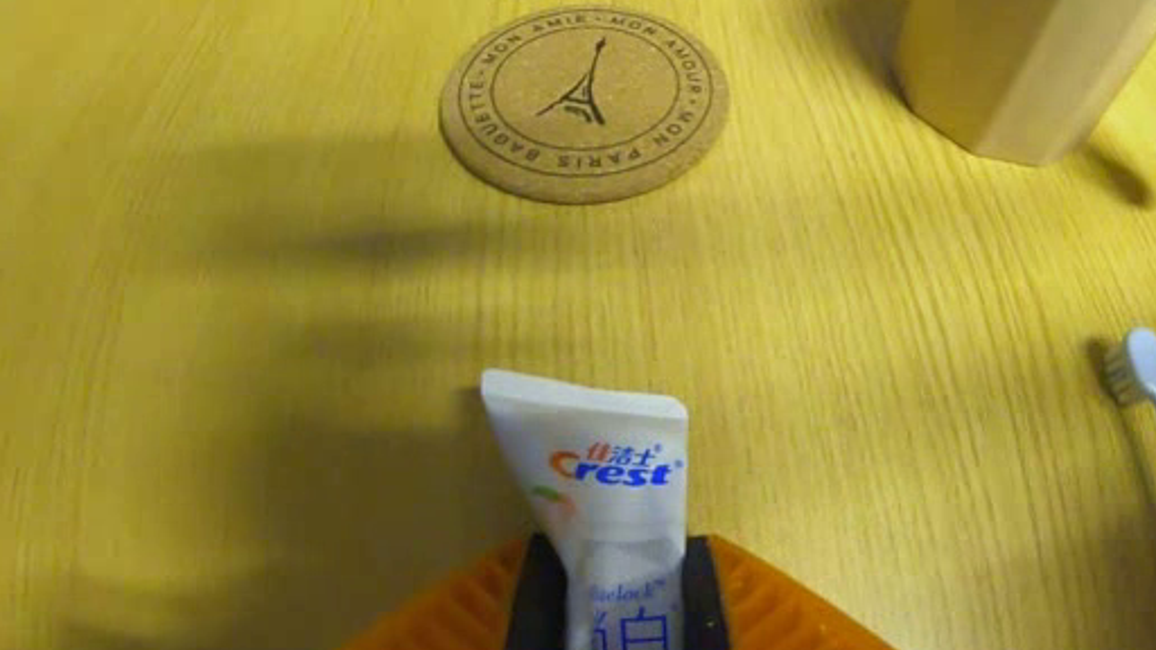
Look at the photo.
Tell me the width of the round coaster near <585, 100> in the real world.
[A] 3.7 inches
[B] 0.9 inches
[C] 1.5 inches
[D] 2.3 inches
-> [A]
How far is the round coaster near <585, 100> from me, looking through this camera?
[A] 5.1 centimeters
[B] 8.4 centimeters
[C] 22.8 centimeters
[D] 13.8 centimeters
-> [C]
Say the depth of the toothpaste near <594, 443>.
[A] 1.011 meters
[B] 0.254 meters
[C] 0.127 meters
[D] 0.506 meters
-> [C]
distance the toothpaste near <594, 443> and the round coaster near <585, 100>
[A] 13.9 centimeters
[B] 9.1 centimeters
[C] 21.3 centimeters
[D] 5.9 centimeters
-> [A]
